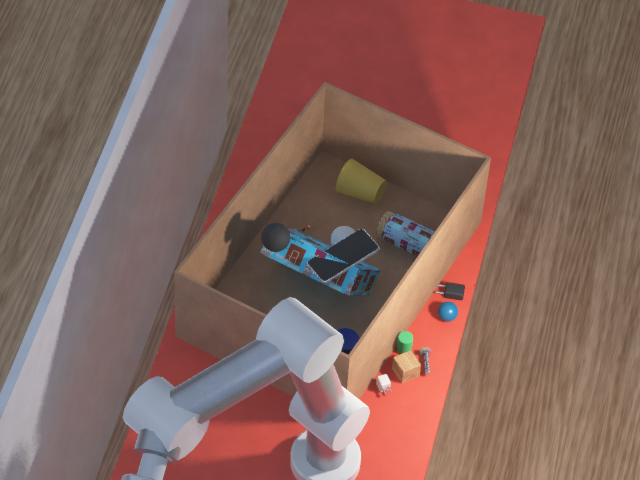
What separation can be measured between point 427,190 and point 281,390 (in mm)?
596

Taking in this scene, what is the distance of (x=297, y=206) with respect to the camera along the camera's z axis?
468.0 cm

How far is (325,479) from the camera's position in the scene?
4.22 m

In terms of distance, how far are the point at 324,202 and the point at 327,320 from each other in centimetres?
31.6

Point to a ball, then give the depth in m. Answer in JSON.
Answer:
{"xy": [275, 237], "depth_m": 4.381}

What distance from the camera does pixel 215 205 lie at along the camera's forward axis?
4677 mm

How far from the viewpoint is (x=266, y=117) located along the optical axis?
4.84 meters

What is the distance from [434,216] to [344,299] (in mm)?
302

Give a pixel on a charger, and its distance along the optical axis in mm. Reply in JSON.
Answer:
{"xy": [453, 291], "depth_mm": 4531}

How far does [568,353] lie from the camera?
17.330 ft

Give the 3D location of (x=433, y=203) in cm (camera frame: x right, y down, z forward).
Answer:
(24.7, -7.9, 470.1)

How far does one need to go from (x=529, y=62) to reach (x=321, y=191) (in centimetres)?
62.6

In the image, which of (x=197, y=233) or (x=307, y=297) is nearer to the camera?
(x=307, y=297)

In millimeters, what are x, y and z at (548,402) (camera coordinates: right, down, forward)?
(548, 390, 5190)

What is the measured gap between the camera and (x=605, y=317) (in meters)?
5.35

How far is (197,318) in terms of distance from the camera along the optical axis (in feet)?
14.31

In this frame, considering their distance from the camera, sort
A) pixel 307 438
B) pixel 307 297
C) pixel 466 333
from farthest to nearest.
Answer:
pixel 466 333 > pixel 307 297 > pixel 307 438

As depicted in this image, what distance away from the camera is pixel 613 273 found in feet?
17.85

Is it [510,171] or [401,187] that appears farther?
[510,171]
